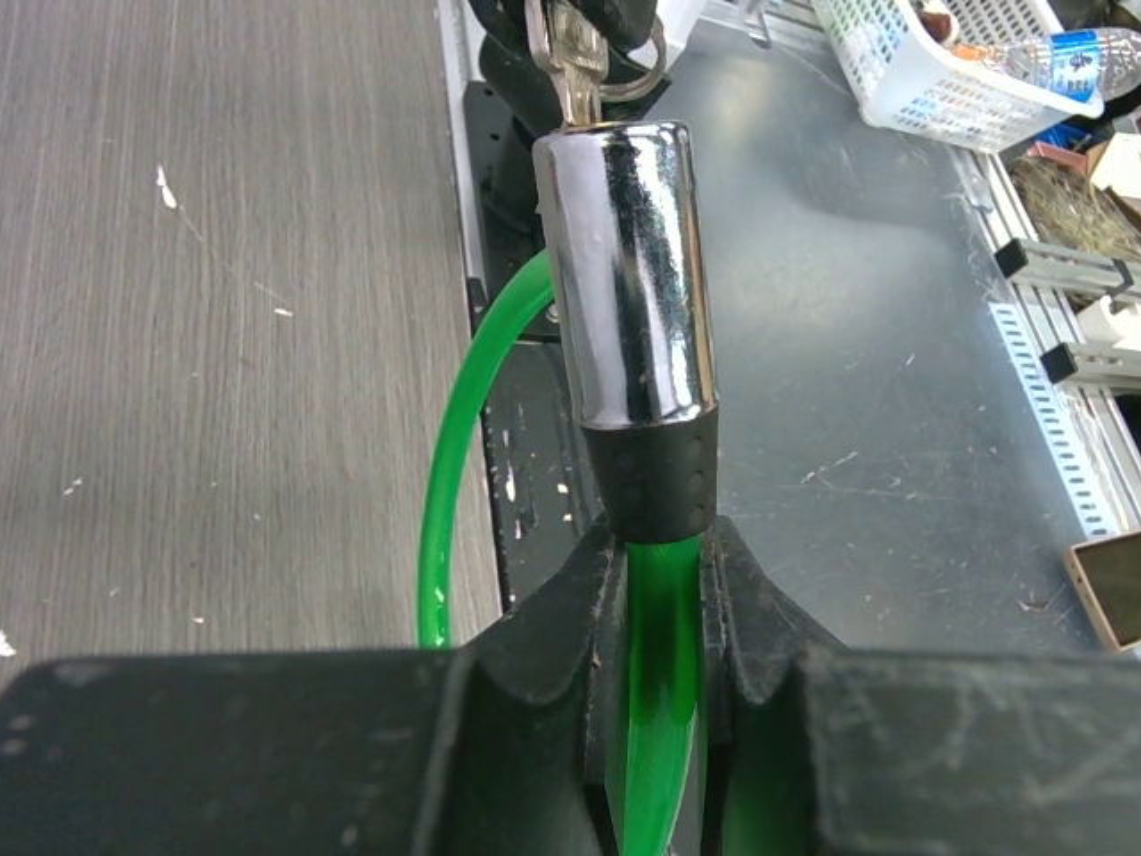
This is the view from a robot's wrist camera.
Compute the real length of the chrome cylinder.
Approx. 39 mm.
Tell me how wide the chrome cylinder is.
Approx. 20 mm.
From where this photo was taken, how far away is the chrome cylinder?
Approx. 96 mm.
